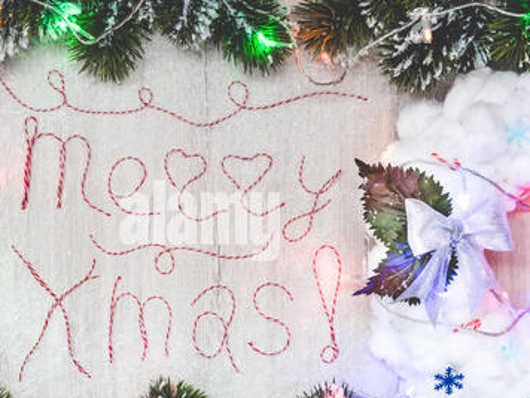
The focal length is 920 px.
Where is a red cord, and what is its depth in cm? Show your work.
Pixel: (52, 309)
Endpoints: (12, 245), (79, 371)
Span in the image = √((79 - 12)² + (371 - 245)²) = 143 px
Real span ≈ 10.2 cm
Depth = focal length × real span / span in the image = 920 × 10.2 / 143 = 65.6 cm
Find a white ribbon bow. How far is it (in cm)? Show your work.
Pixel: (459, 242)
Endpoints: (402, 300), (496, 199)
Span in the image = √((496 - 402)² + (300 - 199)²) = 138 px
Real span ≈ 9.3 cm
Depth = focal length × real span / span in the image = 920 × 9.3 / 138 = 62.0 cm
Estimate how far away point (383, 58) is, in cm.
65.0
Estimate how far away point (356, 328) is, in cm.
65.9
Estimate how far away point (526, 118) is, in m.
0.63
